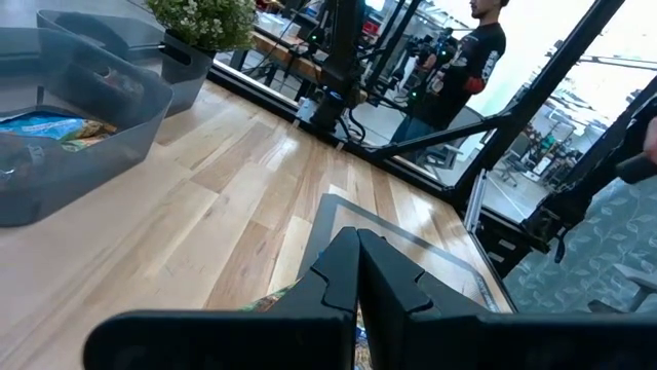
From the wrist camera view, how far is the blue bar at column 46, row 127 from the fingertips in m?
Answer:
About 0.380 meters.
